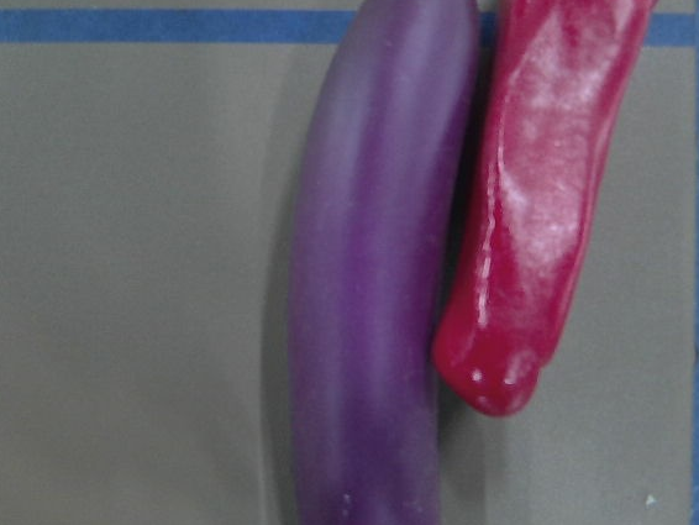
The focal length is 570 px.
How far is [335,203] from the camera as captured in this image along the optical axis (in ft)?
0.45

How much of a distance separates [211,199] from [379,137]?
0.201 ft

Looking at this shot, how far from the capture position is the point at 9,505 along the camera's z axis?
17.4 cm

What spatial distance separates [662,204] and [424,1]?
92 millimetres

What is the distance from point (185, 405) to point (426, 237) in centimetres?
9.0

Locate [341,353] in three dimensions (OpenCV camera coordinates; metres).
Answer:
(-0.002, 0.022, 0.135)

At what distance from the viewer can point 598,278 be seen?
0.549 ft

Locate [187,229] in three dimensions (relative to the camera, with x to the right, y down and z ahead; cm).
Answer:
(-4.8, -1.0, 17.2)

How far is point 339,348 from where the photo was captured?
13.6cm

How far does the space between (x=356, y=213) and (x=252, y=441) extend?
0.08 m

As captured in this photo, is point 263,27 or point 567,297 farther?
point 263,27

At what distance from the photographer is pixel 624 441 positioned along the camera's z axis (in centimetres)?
16.7

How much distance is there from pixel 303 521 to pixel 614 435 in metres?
0.09

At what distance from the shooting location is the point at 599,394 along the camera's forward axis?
167mm

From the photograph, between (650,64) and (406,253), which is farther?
(650,64)

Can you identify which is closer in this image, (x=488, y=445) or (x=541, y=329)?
(x=541, y=329)

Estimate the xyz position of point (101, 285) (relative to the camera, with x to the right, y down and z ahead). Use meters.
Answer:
(-0.074, 0.007, 0.173)

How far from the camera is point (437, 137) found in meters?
0.14

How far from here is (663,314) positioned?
16.7 cm

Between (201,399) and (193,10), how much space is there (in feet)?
0.38

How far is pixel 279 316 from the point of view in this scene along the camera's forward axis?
0.560 ft
